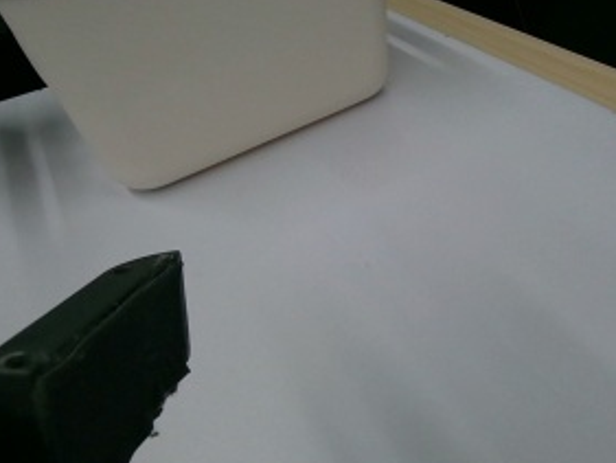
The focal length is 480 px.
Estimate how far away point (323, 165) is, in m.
0.360
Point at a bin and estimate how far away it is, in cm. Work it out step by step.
Position in the image: (202, 66)
Endpoints: (44, 80), (384, 80)
Apparent size = 384 - 44 = 340 px
Real size ≈ 24.1 cm
Distance = focal length × real size / apparent size = 480 × 24.1 / 340 = 34.0 cm
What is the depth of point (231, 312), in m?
0.273
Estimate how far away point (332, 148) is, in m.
0.376
